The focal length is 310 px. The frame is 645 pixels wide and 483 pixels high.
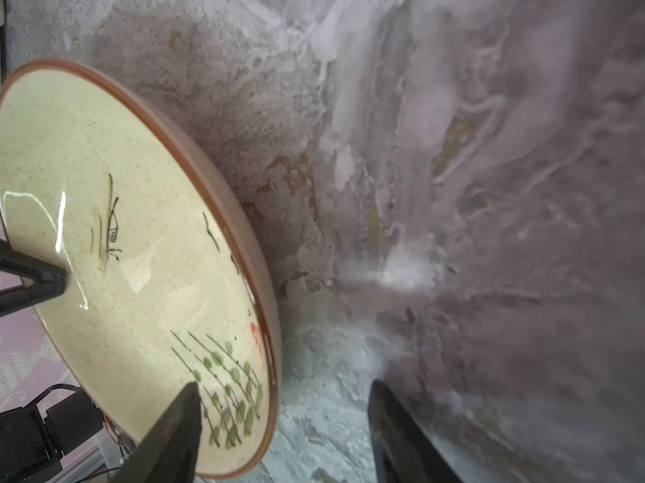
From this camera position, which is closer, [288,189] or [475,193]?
[475,193]

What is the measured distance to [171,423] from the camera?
0.073 m

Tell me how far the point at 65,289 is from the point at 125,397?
0.236ft

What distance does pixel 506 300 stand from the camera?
7.5cm

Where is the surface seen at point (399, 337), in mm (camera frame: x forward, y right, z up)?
(94, 21, -26)

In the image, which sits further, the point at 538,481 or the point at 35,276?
the point at 35,276

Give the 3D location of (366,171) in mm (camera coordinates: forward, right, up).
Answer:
(83, 11, 18)

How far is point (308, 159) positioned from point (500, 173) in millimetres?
48

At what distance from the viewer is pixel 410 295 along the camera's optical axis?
8.8cm

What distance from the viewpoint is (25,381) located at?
571mm

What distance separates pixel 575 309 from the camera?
6.8 centimetres

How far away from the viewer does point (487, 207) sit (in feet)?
0.231

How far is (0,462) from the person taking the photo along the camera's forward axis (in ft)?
1.009

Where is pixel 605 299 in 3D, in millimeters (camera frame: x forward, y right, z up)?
(65, 52, -10)

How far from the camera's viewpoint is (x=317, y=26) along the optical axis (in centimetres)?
7.7

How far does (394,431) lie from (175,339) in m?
0.122

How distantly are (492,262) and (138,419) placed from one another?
19.0 cm

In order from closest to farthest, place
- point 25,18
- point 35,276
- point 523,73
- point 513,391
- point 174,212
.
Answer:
1. point 523,73
2. point 513,391
3. point 174,212
4. point 35,276
5. point 25,18

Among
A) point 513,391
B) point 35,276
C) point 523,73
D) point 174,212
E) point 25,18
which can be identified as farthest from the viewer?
point 25,18

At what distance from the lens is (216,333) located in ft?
0.450

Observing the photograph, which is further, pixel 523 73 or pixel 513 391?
pixel 513 391

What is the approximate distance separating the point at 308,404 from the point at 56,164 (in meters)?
0.159

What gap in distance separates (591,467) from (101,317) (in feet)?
0.714
